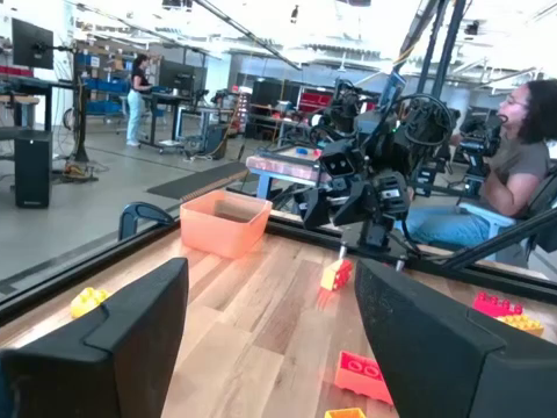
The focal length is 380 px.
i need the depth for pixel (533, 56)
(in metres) 4.282 metres
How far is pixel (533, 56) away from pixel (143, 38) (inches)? 181.3 inches
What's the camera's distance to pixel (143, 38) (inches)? 191.2 inches
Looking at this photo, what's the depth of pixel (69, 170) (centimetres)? 407.0 centimetres
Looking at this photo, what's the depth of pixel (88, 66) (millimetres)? 4546 millimetres
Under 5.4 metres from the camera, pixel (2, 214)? Yes
